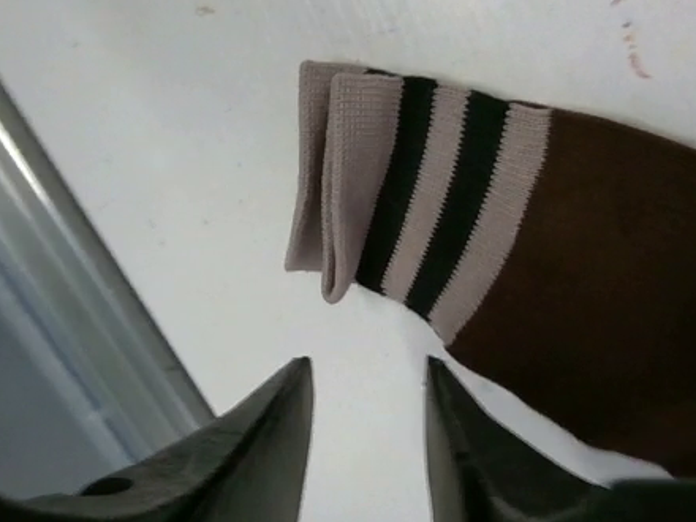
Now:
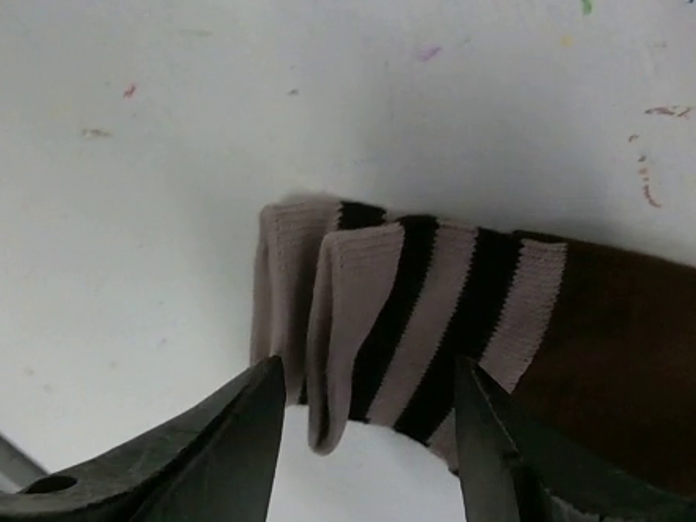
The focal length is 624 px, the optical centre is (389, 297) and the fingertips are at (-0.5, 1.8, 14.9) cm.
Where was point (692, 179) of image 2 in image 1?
[679, 47]
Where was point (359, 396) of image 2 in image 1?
[372, 259]
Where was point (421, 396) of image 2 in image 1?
[426, 266]
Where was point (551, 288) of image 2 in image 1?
[535, 154]
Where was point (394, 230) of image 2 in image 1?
[394, 79]
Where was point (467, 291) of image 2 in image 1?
[462, 154]
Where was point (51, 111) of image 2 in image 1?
out of view
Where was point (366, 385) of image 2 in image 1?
[379, 248]
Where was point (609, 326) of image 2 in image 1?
[595, 203]
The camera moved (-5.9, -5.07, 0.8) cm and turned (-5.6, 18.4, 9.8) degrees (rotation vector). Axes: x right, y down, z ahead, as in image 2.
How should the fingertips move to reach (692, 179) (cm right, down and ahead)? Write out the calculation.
In image 1: (679, 47)
Lens distortion: small
Corrected for the turn = (679, 47) rotated by (5.6, -18.4, -9.8) degrees = (420, -32)
Disparity in x = 420 − 692 = -272 px
Pixels from centre = 420 − 389 = 31 px
Depth = (focal length × move right − pixels from centre × move ahead) / disparity = (624 × (-5.9) − 31 × 0.8) / (-272) = (-3681.6 − 24.8) / (-272) = -3706.4 / (-272) = 13.6 cm
Right of the camera = (x − centre x) × depth / focal length = (692 − 389) × 13.6 / 624 = 6.6 cm
Down from the camera = (y − centre y) × depth / focal length = (179 − 297) × 13.6 / 624 = -2.6 cm
From the fingertips = (right, down, depth) − fingertips = (6.6, -2.6, 13.6) − (-0.5, 1.8, 14.9) = (7.1, -4.4, -1.3) cm
If I closed now, would that point be between the fingertips? no
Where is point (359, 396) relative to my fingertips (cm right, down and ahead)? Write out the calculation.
In image 1: (372, 259)
Lens distortion: small
Corrected for the turn = (372, 259) rotated by (5.6, -18.4, -9.8) degrees = (149, 214)
Disparity in x = 149 − 359 = -210 px
Pixels from centre = 149 − 389 = -240 px
Depth = (focal length × move right − pixels from centre × move ahead) / disparity = (624 × (-5.9) − (-240) × 0.8) / (-210) = (-3681.6 − (-192)) / (-210) = -3489.6 / (-210) = 16.6 cm
Right of the camera = (x − centre x) × depth / focal length = (359 − 389) × 16.6 / 624 = -0.8 cm
Down from the camera = (y − centre y) × depth / focal length = (396 − 297) × 16.6 / 624 = 2.6 cm
From the fingertips = (right, down, depth) − fingertips = (-0.8, 2.6, 16.6) − (-0.5, 1.8, 14.9) = (-0.3, 0.8, 1.7) cm
If I closed now, would that point be between the fingertips? maybe
